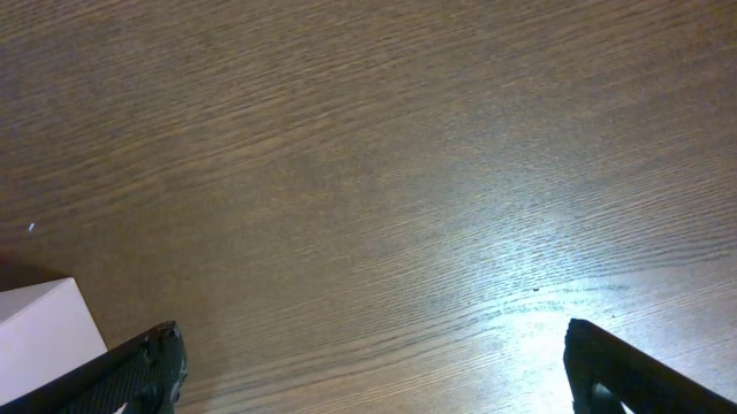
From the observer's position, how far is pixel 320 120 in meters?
0.224

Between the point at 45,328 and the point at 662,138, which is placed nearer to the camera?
the point at 45,328

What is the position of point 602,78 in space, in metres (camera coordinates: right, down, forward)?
(0.148, -0.079, 0.230)

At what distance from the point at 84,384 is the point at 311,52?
19.2cm

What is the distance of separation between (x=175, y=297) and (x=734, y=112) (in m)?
0.388

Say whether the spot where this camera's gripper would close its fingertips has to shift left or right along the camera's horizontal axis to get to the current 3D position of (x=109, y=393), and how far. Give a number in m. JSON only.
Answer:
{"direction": "left", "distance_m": 0.047}

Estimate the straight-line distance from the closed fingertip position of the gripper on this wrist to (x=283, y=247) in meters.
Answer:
0.159

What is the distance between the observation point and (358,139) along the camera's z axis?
0.229m

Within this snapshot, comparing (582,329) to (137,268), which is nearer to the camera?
(582,329)

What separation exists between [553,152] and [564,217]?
0.047 m

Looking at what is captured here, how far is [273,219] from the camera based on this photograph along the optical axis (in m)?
0.239

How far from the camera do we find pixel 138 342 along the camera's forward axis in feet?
0.258

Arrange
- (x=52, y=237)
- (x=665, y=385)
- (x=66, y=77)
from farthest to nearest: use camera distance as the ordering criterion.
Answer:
(x=52, y=237)
(x=66, y=77)
(x=665, y=385)

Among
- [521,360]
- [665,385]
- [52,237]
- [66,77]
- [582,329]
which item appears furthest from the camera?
[521,360]

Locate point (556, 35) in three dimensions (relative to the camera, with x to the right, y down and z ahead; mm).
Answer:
(114, -102, 221)

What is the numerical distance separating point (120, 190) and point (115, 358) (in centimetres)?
18.9

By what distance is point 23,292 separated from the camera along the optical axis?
230 mm

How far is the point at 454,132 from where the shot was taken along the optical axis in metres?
0.232

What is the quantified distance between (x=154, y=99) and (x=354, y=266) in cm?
15.8

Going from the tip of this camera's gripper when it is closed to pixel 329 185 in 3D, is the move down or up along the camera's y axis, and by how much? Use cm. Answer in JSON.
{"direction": "up", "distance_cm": 4.7}

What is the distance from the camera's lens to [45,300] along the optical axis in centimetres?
21.7

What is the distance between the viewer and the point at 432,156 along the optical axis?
0.772 ft

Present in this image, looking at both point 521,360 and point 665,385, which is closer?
point 665,385

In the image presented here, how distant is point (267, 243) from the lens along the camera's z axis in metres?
0.243

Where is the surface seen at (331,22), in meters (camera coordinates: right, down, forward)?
(-0.019, -0.104, 0.210)

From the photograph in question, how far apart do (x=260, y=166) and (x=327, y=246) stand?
0.220ft

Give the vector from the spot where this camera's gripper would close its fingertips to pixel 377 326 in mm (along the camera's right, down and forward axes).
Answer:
(9, 51, 171)
